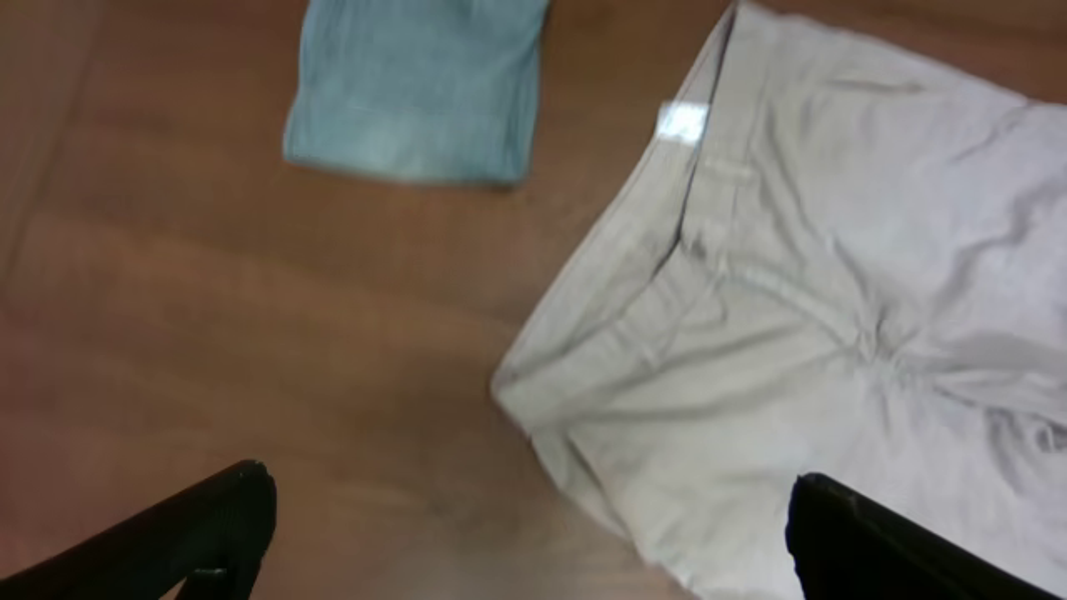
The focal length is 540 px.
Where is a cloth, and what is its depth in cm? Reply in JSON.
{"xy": [412, 110], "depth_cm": 48.1}
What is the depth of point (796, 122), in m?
0.494
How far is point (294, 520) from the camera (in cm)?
46.2
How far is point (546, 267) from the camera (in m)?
0.485
